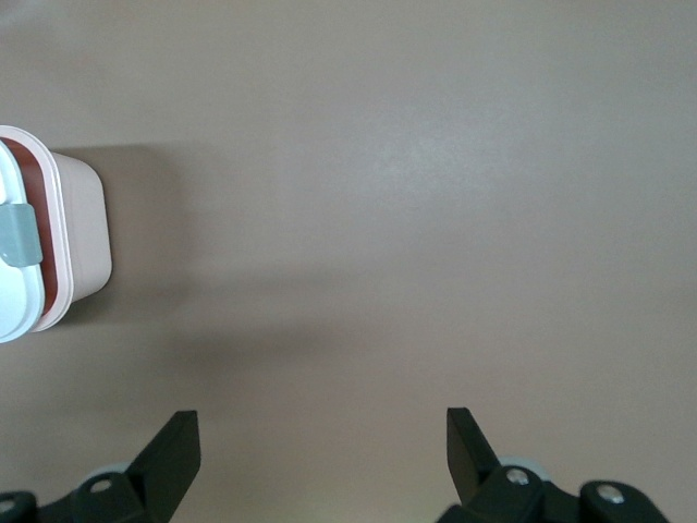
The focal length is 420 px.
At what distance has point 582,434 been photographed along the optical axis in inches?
25.44

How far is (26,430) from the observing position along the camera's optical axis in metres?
0.66

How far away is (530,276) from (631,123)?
25.1 centimetres

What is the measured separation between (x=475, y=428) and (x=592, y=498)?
48 millimetres

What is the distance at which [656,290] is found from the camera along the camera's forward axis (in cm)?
61.3

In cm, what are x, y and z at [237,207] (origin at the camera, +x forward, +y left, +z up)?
(60.9, 16.4, 8.0)

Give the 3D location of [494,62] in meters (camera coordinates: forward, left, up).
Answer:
(0.576, -0.198, 0.276)

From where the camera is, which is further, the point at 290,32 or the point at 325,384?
the point at 325,384

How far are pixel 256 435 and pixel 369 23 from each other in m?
0.63

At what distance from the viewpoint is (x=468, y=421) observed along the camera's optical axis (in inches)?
5.49

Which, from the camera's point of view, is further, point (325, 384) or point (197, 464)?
point (325, 384)

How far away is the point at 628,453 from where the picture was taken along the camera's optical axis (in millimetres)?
649

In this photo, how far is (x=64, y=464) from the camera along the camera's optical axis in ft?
2.18

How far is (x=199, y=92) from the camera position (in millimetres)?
588

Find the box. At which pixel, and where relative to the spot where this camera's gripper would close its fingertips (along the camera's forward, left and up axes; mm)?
[82, 233], offset (350, 320, 96)

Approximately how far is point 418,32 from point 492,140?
179mm

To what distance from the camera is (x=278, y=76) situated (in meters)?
0.58

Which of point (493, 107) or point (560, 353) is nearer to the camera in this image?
point (493, 107)
